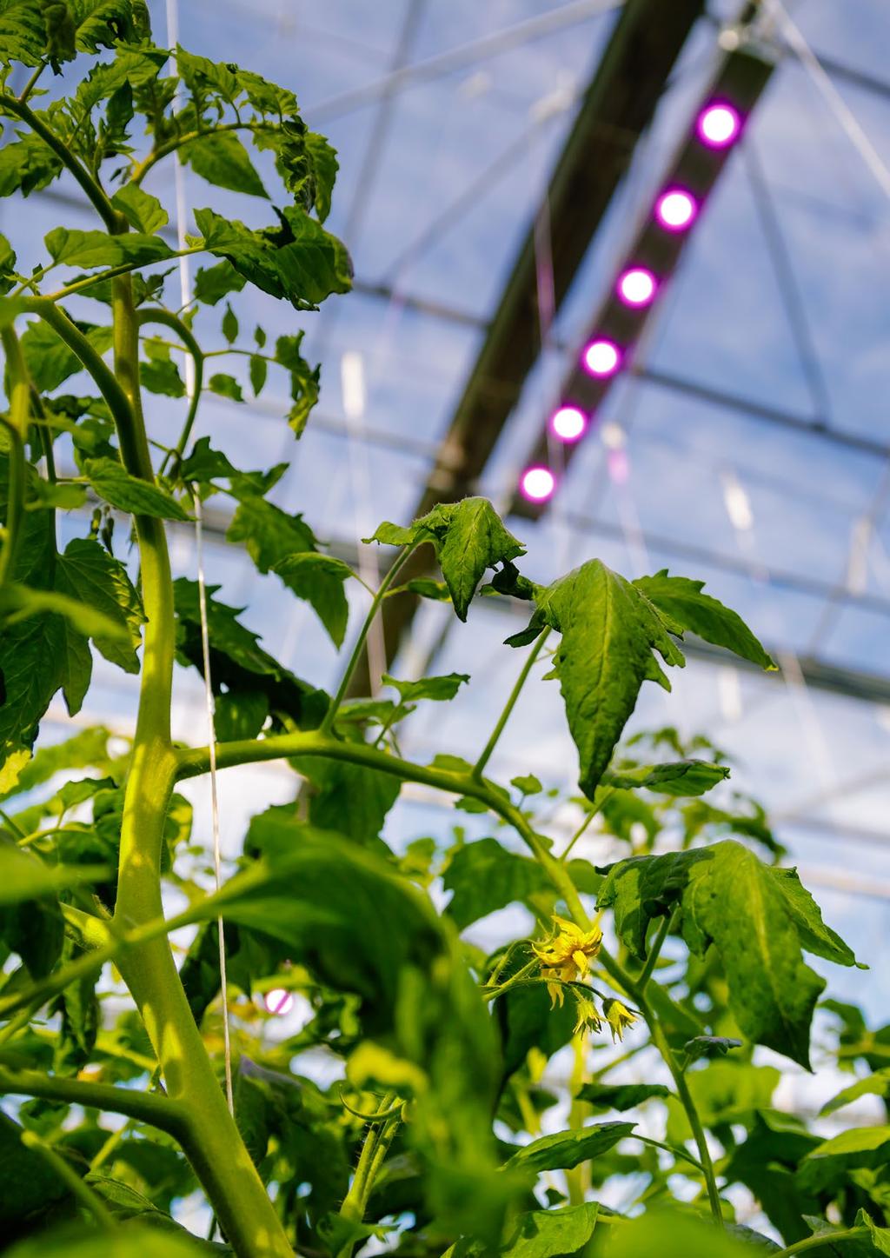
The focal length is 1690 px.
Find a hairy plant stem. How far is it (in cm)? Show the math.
Position in the image: (514, 821)
Opposite edges: (284, 734), (721, 1209)
Size in pixels = √((721 − 284)² + (1209 − 734)²) = 645 px
True size ≈ 22.3 cm
Distance from the camera = focal length × true size / size in pixels = 1690 × 22.3 / 645 = 58.4 cm
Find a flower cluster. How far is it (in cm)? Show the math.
Position in the image: (574, 968)
Opposite edges: (554, 917), (614, 1039)
Size in pixels = √((614 − 554)² + (1039 − 917)²) = 136 px
True size ≈ 4.6 cm
Distance from the camera = focal length × true size / size in pixels = 1690 × 4.6 / 136 = 57.2 cm
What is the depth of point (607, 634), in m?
0.497
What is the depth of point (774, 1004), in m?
0.471
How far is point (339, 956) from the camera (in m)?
0.389
